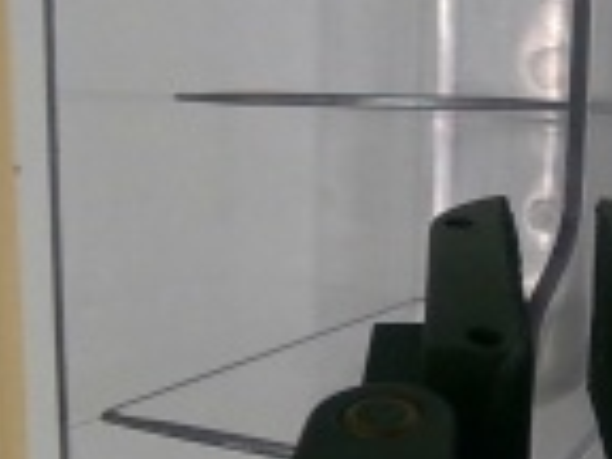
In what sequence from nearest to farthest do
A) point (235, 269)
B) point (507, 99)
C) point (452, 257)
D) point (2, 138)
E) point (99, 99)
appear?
1. point (452, 257)
2. point (507, 99)
3. point (235, 269)
4. point (99, 99)
5. point (2, 138)

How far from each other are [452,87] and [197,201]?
0.085 m

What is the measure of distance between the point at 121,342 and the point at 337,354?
8.0 cm

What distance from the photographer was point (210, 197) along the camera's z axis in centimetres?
25.5

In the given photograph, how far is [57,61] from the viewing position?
0.950 ft

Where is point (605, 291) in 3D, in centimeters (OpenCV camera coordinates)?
(3.2, 0.7, 9.6)

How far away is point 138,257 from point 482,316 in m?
0.201

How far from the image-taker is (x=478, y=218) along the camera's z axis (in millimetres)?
106

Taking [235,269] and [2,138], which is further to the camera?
[2,138]

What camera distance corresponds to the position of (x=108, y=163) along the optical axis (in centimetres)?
28.0

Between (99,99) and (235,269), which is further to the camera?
(99,99)

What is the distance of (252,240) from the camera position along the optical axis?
247 mm

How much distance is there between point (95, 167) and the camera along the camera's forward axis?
0.929 feet

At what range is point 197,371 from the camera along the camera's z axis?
0.265 meters

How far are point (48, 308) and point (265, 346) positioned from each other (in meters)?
0.088

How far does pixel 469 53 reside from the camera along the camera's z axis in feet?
0.650

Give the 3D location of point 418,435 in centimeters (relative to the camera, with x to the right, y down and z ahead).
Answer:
(0.9, 1.6, 7.2)

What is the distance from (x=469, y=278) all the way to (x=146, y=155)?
0.621 ft

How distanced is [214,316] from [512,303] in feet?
0.586

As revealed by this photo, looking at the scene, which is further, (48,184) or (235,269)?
(48,184)

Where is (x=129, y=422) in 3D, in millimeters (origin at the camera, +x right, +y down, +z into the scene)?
(-50, 58, 286)

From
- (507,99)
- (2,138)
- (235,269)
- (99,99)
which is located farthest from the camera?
(2,138)

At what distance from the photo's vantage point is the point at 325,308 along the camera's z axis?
9.16 inches
